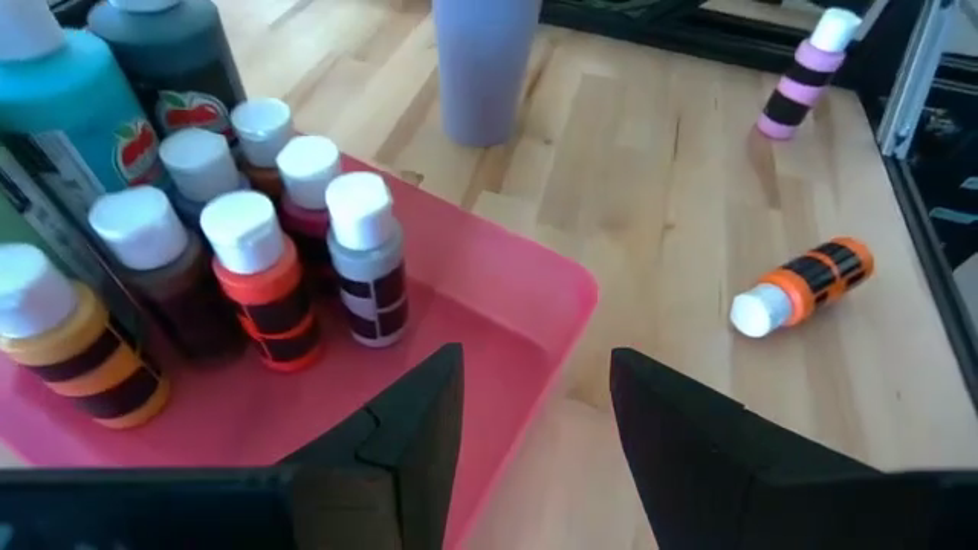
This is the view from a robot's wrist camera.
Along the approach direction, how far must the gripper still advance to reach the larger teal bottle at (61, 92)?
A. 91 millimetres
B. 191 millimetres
A. 91 millimetres
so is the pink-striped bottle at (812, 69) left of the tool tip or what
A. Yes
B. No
B. No
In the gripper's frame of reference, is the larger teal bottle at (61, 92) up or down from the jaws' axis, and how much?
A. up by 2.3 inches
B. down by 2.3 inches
A. up by 2.3 inches
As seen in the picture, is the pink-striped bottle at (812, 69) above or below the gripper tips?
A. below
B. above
B. above
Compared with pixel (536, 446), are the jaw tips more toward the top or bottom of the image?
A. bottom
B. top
B. top
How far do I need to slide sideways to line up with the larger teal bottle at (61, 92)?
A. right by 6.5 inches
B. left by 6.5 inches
B. left by 6.5 inches
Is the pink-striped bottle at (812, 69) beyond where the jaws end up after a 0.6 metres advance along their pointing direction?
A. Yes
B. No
B. No
